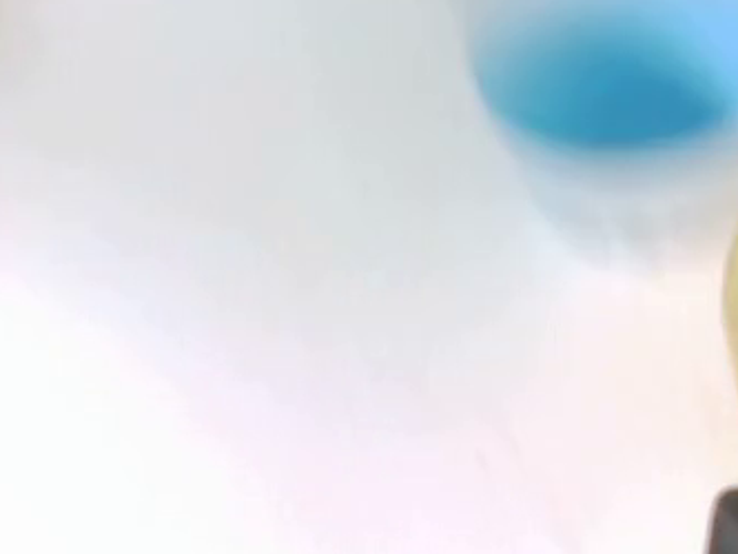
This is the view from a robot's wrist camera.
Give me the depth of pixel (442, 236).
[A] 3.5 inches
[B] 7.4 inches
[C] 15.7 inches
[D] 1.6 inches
[C]

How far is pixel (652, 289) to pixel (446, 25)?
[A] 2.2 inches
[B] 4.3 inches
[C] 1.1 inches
[B]

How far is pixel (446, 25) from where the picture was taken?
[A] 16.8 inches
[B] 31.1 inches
[A]

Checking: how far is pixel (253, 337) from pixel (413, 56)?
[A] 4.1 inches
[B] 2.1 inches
[A]

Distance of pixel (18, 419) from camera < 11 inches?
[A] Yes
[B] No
[B]

